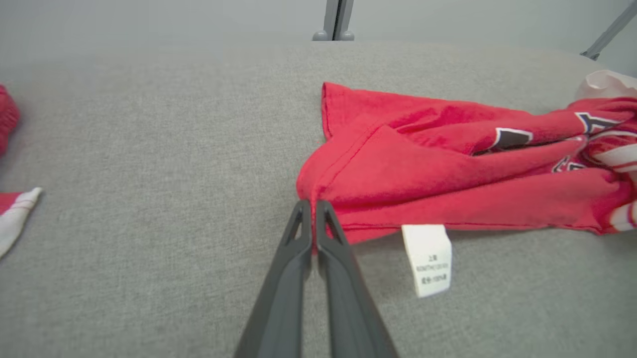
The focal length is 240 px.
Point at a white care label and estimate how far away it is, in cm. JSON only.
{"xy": [430, 259], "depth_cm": 11.4}
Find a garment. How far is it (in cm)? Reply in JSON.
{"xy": [423, 174], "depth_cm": 15.7}
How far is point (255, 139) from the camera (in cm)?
19.9
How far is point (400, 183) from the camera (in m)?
0.152
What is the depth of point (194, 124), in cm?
20.3
